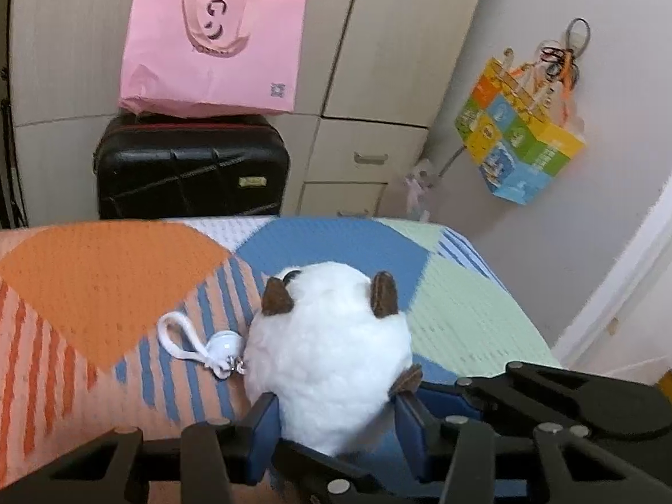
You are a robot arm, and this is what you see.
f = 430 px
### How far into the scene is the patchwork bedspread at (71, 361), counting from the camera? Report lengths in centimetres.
about 19 cm

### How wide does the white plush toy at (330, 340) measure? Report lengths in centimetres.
about 7 cm

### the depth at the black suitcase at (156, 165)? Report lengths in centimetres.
about 64 cm

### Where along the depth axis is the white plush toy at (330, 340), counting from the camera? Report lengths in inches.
about 6 in

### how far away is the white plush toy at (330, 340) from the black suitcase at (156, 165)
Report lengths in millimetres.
about 617 mm

